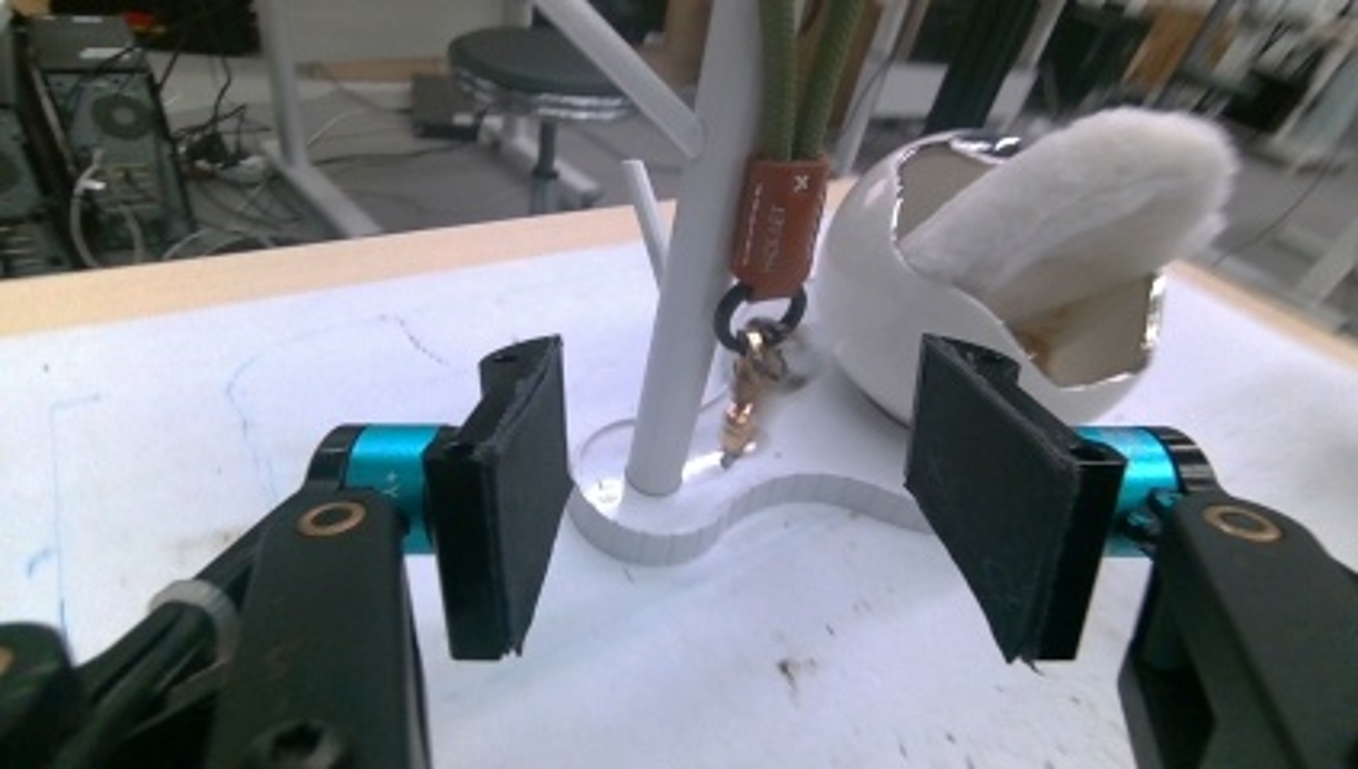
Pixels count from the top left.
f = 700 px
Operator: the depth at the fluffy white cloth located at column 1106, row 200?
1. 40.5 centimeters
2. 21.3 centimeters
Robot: 2. 21.3 centimeters
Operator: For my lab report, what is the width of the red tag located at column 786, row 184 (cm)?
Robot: 1.9 centimeters
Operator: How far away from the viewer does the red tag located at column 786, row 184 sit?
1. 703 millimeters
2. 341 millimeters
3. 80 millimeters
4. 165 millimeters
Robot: 4. 165 millimeters
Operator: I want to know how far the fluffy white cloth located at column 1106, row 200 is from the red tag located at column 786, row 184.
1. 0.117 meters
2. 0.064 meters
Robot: 1. 0.117 meters
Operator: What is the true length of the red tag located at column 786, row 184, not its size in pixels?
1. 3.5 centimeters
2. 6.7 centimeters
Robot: 1. 3.5 centimeters
